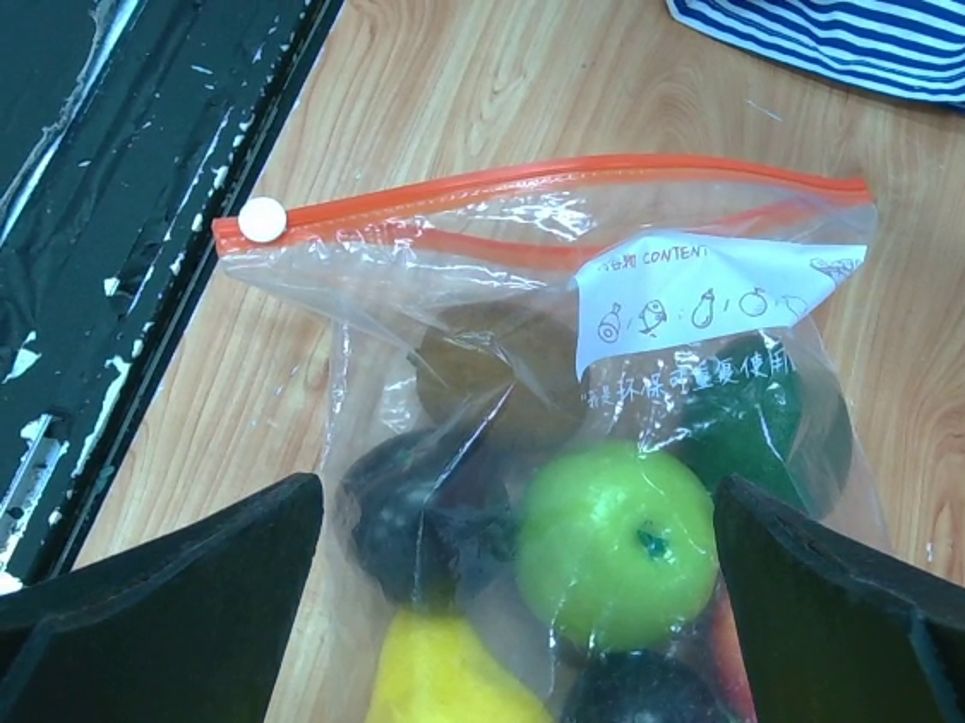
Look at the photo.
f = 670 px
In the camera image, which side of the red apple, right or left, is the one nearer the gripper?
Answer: left
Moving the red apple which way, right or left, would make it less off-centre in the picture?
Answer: left
